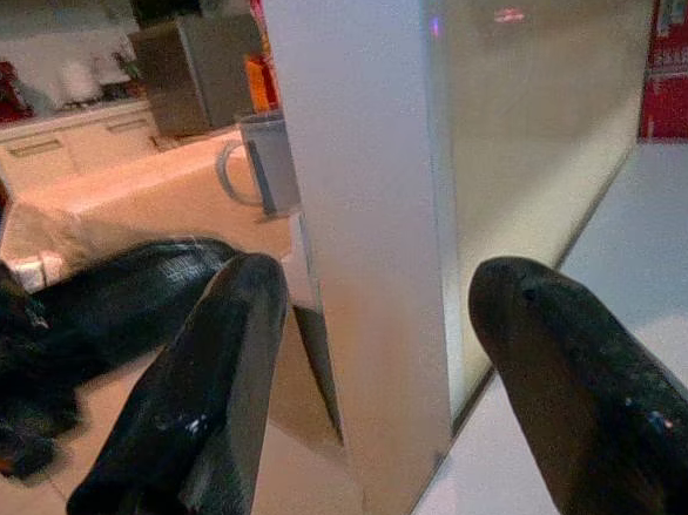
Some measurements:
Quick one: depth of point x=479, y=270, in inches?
Its depth is about 3.8 inches.
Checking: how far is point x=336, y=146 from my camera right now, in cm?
Maybe 24.0 centimeters.
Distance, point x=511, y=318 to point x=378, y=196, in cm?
Roughly 15.8 centimeters.
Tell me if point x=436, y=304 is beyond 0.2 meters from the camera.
yep
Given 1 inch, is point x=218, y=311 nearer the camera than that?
nope
